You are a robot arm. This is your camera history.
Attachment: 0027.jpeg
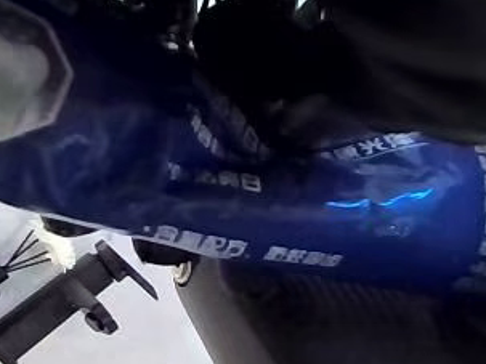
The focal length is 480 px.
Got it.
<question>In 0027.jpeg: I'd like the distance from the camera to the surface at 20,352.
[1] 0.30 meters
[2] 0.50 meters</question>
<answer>[2]</answer>
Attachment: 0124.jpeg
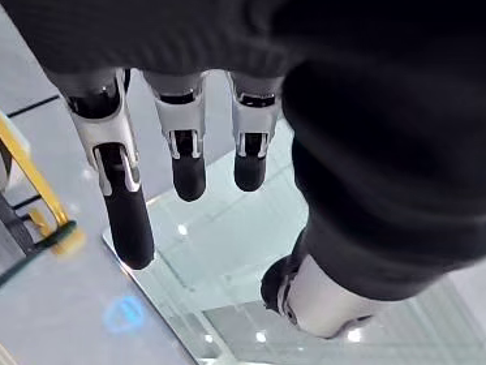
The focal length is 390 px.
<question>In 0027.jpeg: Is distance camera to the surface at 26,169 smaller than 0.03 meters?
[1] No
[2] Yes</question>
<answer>[1]</answer>
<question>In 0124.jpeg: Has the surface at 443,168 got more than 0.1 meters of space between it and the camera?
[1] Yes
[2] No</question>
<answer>[2]</answer>
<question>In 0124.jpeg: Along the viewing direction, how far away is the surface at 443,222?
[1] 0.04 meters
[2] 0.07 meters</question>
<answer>[2]</answer>
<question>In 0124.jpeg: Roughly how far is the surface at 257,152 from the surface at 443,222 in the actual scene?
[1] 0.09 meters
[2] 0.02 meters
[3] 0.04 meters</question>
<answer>[1]</answer>
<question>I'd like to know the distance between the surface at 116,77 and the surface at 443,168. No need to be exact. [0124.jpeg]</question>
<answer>0.07 meters</answer>
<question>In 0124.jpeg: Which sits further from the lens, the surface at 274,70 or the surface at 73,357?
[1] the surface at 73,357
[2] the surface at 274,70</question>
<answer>[1]</answer>
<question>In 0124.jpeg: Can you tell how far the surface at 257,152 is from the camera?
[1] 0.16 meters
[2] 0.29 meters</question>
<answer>[1]</answer>
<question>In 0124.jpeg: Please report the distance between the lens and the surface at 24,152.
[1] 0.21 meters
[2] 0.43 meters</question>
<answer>[2]</answer>
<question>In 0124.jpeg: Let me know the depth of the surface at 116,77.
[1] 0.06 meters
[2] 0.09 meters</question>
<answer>[2]</answer>
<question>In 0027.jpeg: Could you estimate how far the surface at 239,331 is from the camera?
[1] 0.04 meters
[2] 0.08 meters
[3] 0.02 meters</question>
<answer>[2]</answer>
